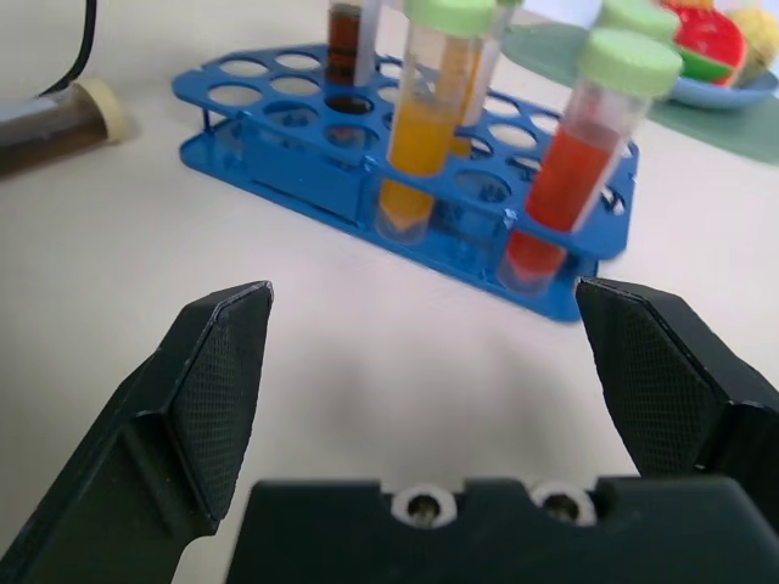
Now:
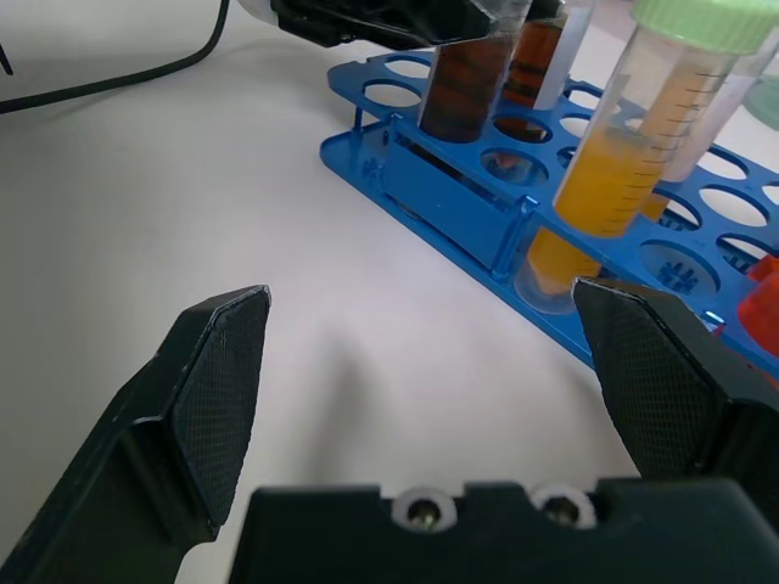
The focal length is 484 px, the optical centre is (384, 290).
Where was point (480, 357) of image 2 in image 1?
[365, 288]
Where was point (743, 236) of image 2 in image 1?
[522, 155]
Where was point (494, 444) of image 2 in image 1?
[393, 344]
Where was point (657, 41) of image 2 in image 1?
[428, 31]
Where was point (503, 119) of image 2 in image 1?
[332, 99]
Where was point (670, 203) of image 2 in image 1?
[471, 142]
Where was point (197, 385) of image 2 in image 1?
on the gripper
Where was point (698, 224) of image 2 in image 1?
[490, 151]
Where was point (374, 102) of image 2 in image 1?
[220, 103]
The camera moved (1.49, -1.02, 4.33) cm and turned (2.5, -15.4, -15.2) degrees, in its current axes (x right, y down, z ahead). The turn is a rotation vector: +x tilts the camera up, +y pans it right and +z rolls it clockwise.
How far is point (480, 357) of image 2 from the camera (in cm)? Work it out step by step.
Match in image 1: (365, 288)
Lens distortion: small
Without the rotation = (365, 288) rotated by (-2.5, 15.4, 15.2) degrees = (494, 322)
Shift in y = 322 − 357 = -35 px
Pixels from centre = 322 − 290 = 32 px
Depth = (focal length × move down − pixels from centre × move ahead) ÷ shift = (484 × (-1.02) − 32 × 4.33) ÷ (-35) = (-493.68 − 138.56) ÷ (-35) = -632.24 ÷ (-35) = 18.1 cm
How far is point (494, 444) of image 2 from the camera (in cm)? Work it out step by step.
Match in image 1: (393, 344)
Lens distortion: small
Without the rotation = (393, 344) rotated by (-2.5, 15.4, 15.2) degrees = (508, 386)
Shift in y = 386 − 444 = -58 px
Pixels from centre = 386 − 290 = 96 px
Depth = (focal length × move down − pixels from centre × move ahead) ÷ shift = (484 × (-1.02) − 96 × 4.33) ÷ (-58) = (-493.68 − 415.68) ÷ (-58) = -909.36 ÷ (-58) = 15.7 cm
